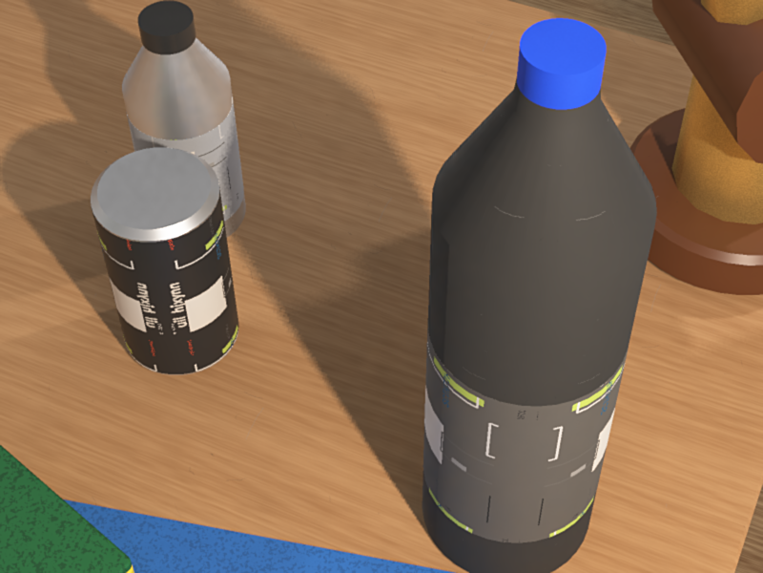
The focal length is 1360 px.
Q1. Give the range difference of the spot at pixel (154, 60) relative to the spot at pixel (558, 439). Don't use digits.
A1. Fifteen centimetres.

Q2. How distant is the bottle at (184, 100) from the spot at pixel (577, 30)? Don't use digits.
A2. Thirty-two centimetres.

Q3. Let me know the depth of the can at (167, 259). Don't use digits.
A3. Sixty-nine centimetres.

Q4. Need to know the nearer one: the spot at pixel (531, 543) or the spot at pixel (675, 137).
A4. The spot at pixel (531, 543).

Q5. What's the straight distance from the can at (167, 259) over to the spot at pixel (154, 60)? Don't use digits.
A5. Twelve centimetres.

